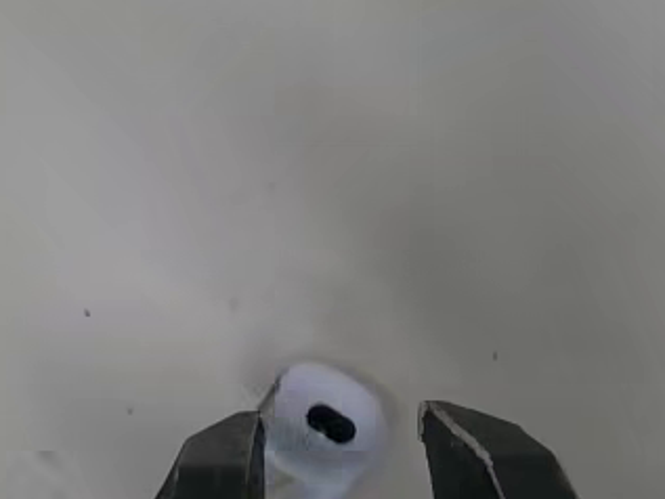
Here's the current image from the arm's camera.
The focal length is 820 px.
Q1. Would the point at <491, 219> be more than 3 inches from the camera in this shot? Answer yes or no.
A1. yes

Q2. Could you estimate how far the point at <332, 80> is from the camera? In inches, please. Leave out the unit.
A2. 4.1

Q3. Give me the depth of the point at <298, 47>. In inches, please. Leave out the unit.
A3. 4.1

Q4. Could you estimate how far the point at <452, 84> is from the camera? In inches, please. Leave out the unit.
A4. 4.0

Q5. Tell me the distance from the camera to the point at <351, 355>. In inches, please. Leave out the unit.
A5. 4.3

Q6. Please report the distance between the lens and the point at <221, 143>. In inches, please. Leave out the unit.
A6. 4.3

Q7. Can you tell how far the point at <347, 131> is from the camera? In inches, please. Leave out the unit.
A7. 4.2

